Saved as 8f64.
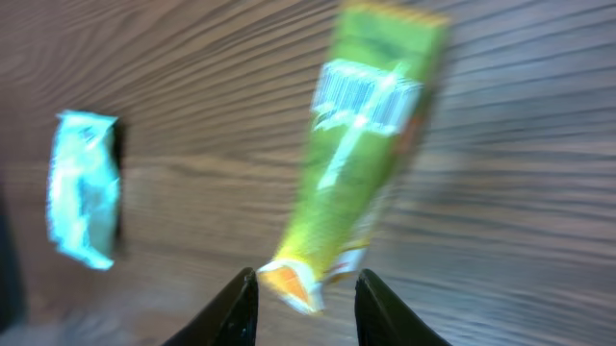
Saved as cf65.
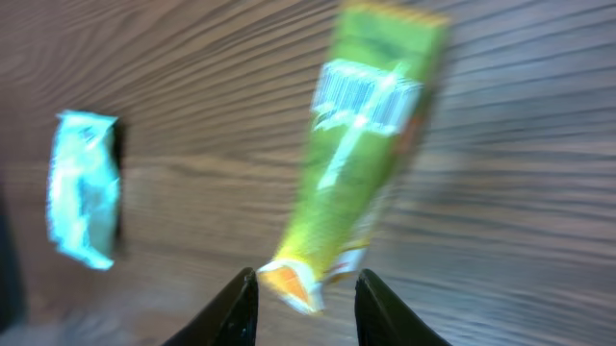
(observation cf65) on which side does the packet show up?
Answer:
left
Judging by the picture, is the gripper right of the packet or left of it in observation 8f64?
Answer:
right
